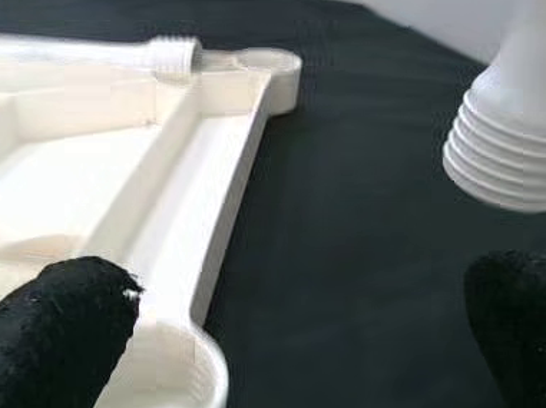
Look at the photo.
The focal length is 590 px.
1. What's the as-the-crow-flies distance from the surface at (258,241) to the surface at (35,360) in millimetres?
239 mm.
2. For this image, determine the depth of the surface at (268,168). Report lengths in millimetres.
371 mm.
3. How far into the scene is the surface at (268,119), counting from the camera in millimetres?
436 mm.
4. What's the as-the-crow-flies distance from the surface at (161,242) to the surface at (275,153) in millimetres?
130 mm.
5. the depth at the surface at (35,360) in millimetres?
67 mm.
